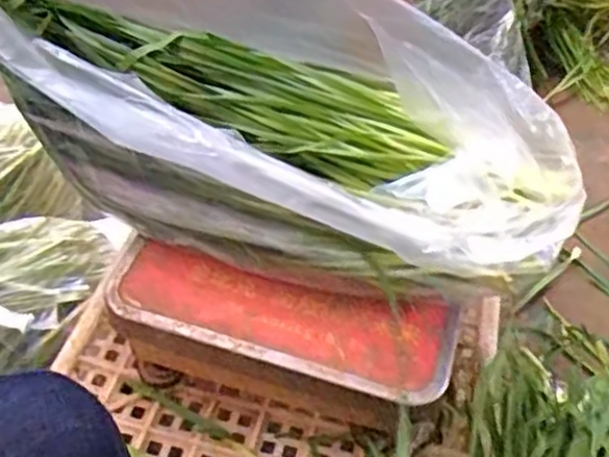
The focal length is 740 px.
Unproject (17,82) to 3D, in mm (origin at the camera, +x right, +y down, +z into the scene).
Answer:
(-242, -123, 612)

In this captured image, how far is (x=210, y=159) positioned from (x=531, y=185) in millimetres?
234

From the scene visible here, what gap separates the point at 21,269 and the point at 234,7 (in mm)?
341

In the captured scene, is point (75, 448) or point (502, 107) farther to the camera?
point (502, 107)

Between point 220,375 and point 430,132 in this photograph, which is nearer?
point 430,132

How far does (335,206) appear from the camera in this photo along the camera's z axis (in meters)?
0.534

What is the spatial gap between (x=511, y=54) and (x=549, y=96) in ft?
0.495

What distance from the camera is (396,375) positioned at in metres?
0.600

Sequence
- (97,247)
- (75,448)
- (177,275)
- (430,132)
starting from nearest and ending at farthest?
(75,448)
(430,132)
(177,275)
(97,247)

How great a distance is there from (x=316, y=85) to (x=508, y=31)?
63.1cm

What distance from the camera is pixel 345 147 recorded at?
0.584 metres

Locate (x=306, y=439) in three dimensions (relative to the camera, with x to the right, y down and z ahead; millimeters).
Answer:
(2, 181, 664)

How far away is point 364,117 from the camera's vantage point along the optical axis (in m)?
0.597

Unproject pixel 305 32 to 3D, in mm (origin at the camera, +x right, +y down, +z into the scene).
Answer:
(1, -158, 585)

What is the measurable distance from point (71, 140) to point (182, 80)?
0.115 meters

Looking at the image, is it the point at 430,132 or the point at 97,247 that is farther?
the point at 97,247

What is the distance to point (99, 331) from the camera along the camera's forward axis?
2.338 feet

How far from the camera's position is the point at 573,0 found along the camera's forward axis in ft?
4.218

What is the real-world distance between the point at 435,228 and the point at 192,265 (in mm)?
238

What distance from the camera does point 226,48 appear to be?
65.1cm

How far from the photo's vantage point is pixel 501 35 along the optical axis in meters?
1.129

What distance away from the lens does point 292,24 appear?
1.918ft

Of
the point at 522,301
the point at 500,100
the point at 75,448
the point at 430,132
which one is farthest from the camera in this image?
the point at 522,301
